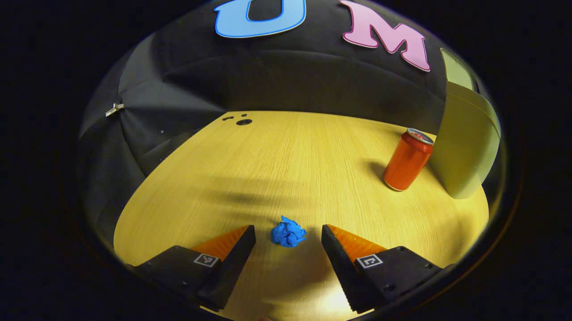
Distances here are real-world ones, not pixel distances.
As the crow flies, the spot at pixel <300, 114> to the spot at pixel <283, 213> is 432 mm.
The image puts the spot at pixel <300, 114> at a depth of 496 mm.
Relative to the camera, the spot at pixel <364, 96> sits at a depth of 383 mm.
Relative to the camera, the spot at pixel <332, 94> sits at a depth of 409 mm.
The image puts the spot at pixel <310, 95> at a depth of 426 mm.
From the spot at pixel <325, 84> to the spot at pixel <364, 96> it is 145 mm.
The distance from the camera to the spot at pixel <283, 213> is 177 mm.
